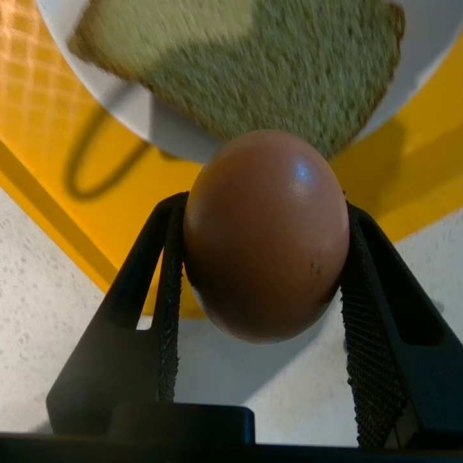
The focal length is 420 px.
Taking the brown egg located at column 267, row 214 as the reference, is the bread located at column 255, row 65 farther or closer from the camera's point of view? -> farther
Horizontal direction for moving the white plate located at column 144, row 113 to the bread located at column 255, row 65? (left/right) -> right
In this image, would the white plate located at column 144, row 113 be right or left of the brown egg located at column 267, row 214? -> left
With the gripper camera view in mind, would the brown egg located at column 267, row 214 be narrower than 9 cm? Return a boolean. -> true
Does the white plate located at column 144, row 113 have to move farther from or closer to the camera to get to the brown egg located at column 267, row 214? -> closer
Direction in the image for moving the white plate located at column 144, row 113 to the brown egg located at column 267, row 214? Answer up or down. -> down
